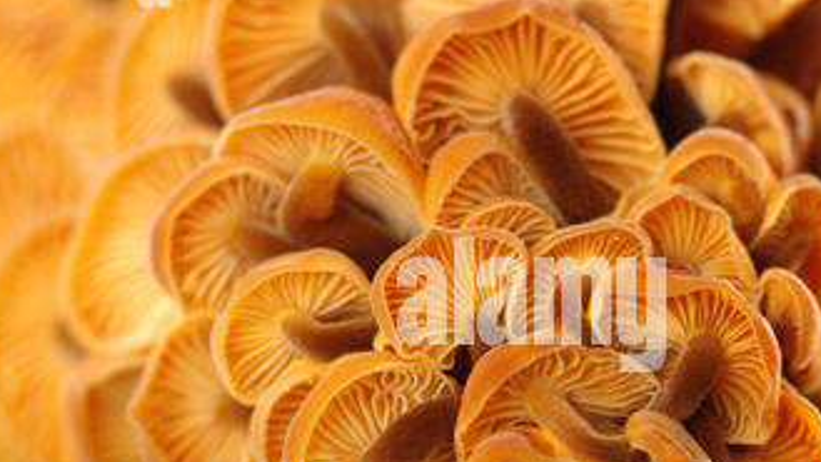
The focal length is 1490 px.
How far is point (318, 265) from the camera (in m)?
0.171
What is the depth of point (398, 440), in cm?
17.0
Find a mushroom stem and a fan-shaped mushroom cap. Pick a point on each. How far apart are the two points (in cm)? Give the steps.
Mushroom stem: at (552, 156), depth ≈ 17.6 cm
Fan-shaped mushroom cap: at (532, 98), depth ≈ 17.5 cm
Difference across the image ≈ 0.7 cm
Depth difference = 17.6 − 17.5 = 0.1 cm
Total distance = √(difference across the image² + depth difference²) = √(0.7² + 0.1²) = 0.7 cm
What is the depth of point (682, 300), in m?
0.164
